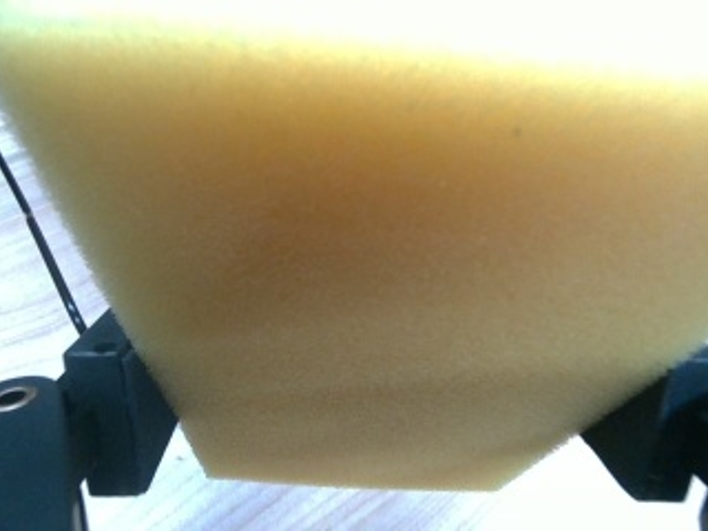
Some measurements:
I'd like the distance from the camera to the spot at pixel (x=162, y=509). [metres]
0.174
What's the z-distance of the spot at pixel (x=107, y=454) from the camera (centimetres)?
7.2
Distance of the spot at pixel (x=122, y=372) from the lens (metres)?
0.068
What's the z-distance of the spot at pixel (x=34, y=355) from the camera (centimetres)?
20.0
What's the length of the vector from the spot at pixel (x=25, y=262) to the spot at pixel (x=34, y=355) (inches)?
2.1
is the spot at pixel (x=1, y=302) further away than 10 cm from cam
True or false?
True
